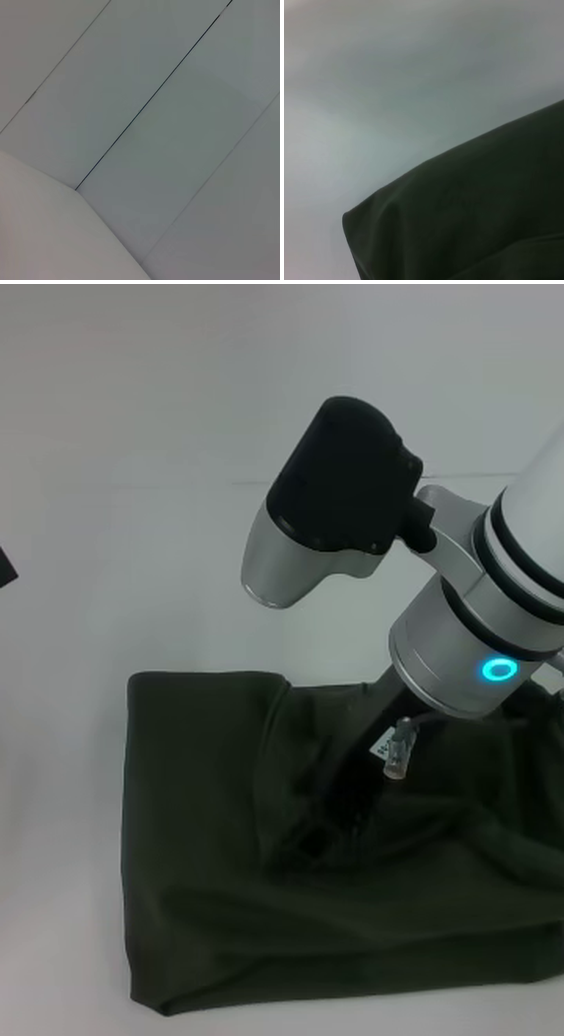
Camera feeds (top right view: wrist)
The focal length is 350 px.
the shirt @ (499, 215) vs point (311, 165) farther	point (311, 165)
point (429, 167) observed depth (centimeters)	25
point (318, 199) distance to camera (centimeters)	29
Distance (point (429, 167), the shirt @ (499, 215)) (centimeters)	6
